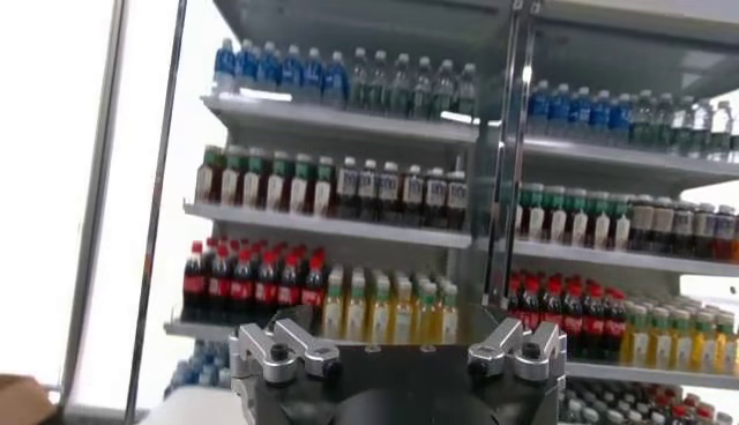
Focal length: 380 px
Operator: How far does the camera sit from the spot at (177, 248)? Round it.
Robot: 5 feet
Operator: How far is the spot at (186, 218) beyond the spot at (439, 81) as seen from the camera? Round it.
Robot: 1 foot
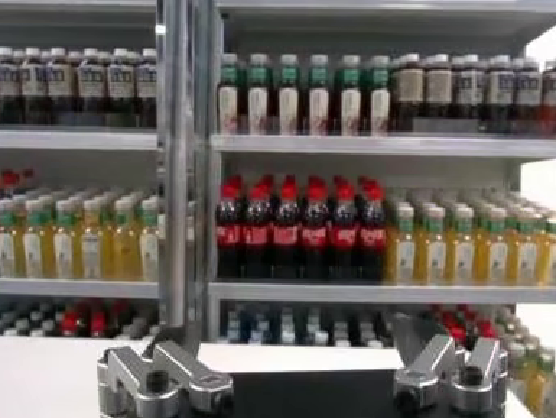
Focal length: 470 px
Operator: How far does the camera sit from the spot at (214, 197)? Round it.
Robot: 4 feet
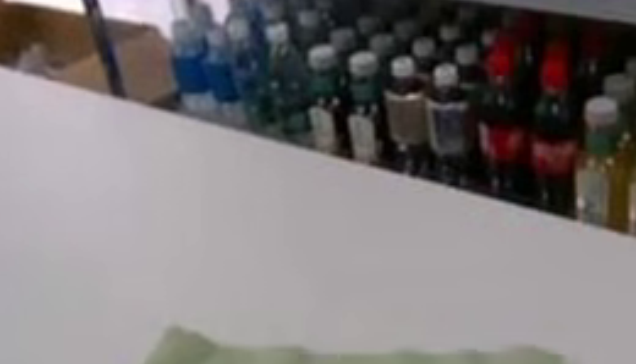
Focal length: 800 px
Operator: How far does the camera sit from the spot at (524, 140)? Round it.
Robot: 3 feet
